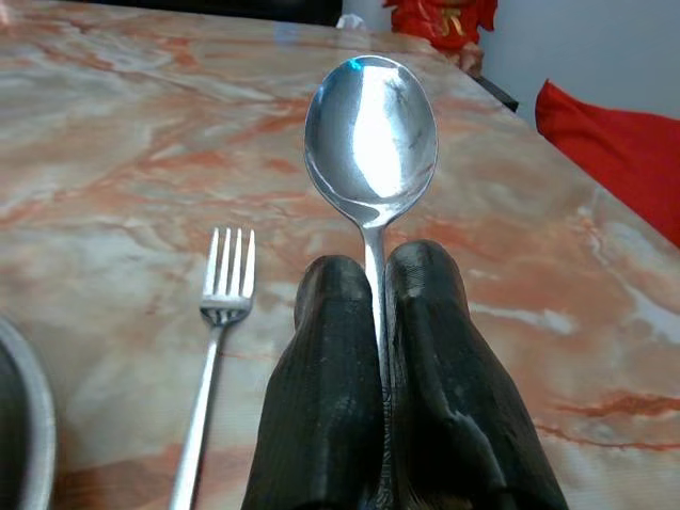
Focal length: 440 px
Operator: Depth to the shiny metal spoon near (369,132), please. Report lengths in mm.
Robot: Roughly 126 millimeters
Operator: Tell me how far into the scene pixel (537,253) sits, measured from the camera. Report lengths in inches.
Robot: Roughly 10 inches
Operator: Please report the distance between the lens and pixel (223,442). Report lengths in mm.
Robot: Roughly 147 millimeters
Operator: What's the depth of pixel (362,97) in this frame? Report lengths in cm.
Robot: Roughly 13 centimeters
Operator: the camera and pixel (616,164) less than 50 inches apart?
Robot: Yes
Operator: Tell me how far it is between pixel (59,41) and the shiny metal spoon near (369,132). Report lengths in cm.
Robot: Roughly 54 centimeters
